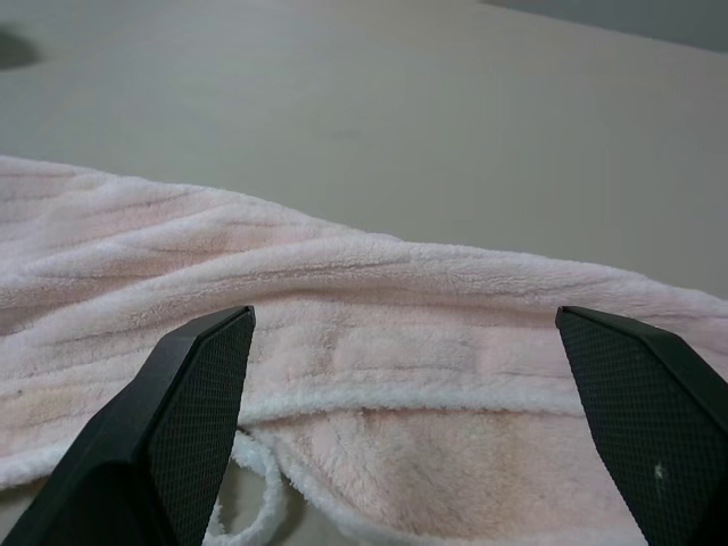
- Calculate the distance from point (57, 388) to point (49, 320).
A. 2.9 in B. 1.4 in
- B. 1.4 in
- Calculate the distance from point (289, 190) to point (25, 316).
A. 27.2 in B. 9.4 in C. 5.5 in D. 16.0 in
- C. 5.5 in
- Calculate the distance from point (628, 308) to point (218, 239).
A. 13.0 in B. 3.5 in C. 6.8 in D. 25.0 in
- C. 6.8 in
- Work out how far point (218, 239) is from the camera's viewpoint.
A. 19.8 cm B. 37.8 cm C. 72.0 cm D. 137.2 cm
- A. 19.8 cm
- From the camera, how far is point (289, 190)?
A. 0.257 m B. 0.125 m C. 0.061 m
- A. 0.257 m
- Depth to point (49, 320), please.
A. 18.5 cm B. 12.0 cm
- A. 18.5 cm
